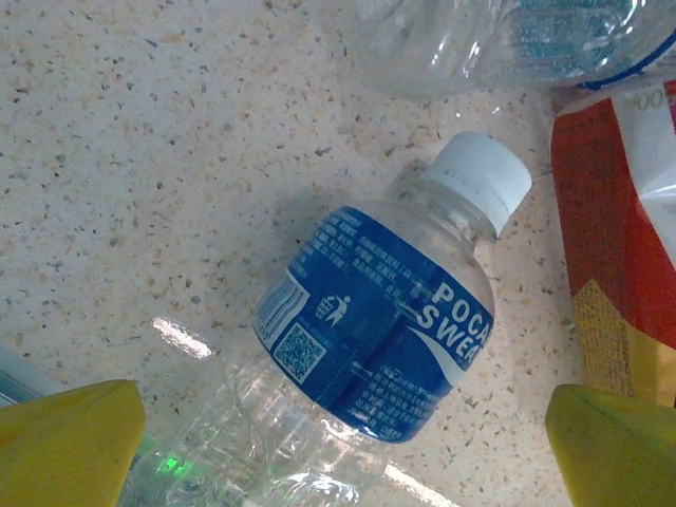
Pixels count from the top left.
[request] Tell me how far into the scene the white cap at column 483, row 180 sits, measured from the camera. Reply in plain English.
[reply] 12.4cm.
[request] For this image, determine the depth of point column 532, row 166. Reply in plain English.
[reply] It's about 16.5cm away.
[request] How much distance separates the camera from point column 480, row 120? Reply in plain English.
[reply] I'd estimate 16.2cm.
[request] Let me know the depth of point column 280, row 137. Reply in plain English.
[reply] Approximately 15.8cm.
[request] distance camera point column 34, row 297
Reply in plain English.
[reply] The depth is 15.8cm.
[request] the depth at point column 203, row 230? Reply in plain English.
[reply] Roughly 16.0cm.
[request] Tell me how far into the scene point column 470, row 153 sits, measured from the camera. Reply in plain English.
[reply] Somewhere near 12.6cm.
[request] How far away from the viewer does point column 606, row 382 sit? Reply in plain English.
[reply] Depth: 14.4cm.
